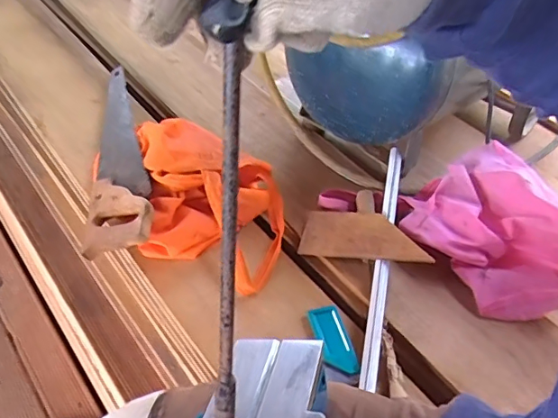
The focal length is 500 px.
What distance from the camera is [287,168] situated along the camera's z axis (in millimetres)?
889

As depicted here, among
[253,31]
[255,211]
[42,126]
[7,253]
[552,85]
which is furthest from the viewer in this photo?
[7,253]

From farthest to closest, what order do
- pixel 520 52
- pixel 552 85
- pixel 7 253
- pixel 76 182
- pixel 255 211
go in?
1. pixel 7 253
2. pixel 76 182
3. pixel 255 211
4. pixel 552 85
5. pixel 520 52

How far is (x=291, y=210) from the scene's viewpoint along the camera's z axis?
0.81 metres

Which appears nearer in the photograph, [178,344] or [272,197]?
[178,344]

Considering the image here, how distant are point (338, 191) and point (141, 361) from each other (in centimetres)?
40.9

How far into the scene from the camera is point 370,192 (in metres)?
0.79

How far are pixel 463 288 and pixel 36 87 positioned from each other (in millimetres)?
925

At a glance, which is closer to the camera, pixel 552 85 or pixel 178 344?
pixel 552 85

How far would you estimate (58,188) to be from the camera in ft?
3.06

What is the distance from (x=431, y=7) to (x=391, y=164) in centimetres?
60.7

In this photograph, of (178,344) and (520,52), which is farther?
(178,344)

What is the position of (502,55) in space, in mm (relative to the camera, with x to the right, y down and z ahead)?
(128, -88, 281)

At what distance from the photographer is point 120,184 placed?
79.5cm

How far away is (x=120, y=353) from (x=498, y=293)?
1.912ft

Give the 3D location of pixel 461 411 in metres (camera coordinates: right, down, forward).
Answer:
(0.164, 0.181, 0.439)

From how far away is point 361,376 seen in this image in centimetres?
62.0

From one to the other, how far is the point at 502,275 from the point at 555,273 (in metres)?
0.07

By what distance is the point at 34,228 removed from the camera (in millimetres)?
993

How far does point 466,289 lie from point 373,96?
310 millimetres

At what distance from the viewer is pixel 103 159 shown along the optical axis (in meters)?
0.86

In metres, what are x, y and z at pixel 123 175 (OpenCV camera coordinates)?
(-0.244, -0.053, 0.805)

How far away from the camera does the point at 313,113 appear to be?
85.7cm
